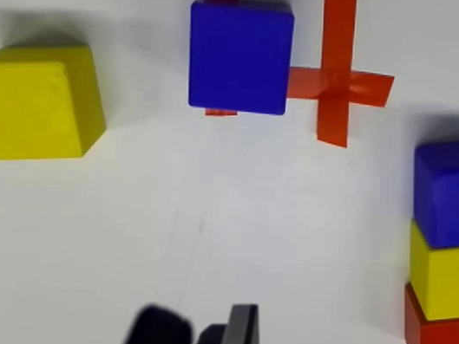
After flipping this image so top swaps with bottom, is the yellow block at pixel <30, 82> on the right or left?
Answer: left
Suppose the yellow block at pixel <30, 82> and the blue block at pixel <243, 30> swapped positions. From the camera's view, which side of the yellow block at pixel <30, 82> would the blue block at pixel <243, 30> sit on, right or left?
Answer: left
